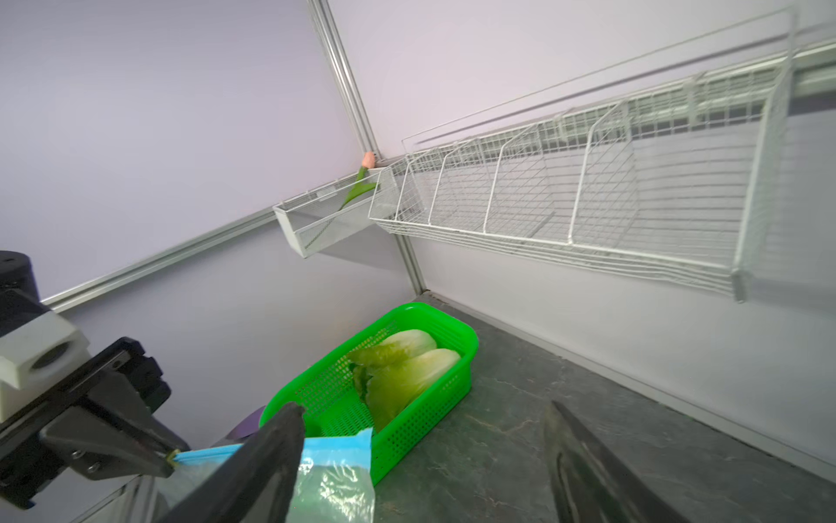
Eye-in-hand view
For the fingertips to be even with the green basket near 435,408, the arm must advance 26.5 cm.
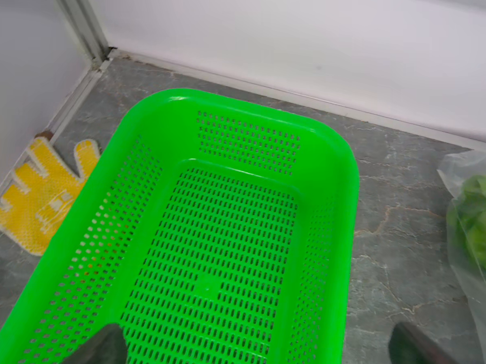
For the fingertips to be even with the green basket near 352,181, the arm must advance 19.3 cm.
